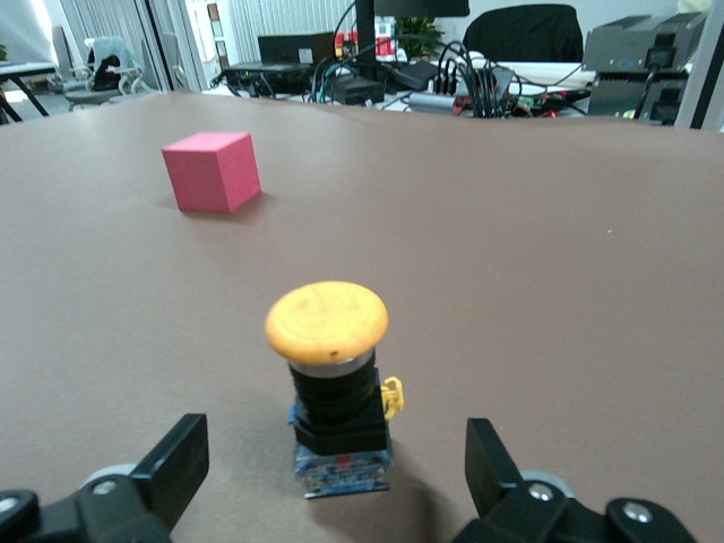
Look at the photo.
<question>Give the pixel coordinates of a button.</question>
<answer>(x=335, y=385)</answer>
